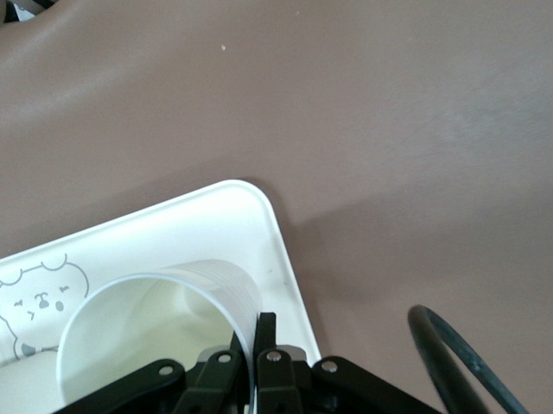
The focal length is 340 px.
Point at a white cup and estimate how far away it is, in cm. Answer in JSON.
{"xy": [171, 312], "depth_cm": 19.4}
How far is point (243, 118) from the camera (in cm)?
27.3
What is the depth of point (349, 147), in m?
0.260
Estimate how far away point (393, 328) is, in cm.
26.1
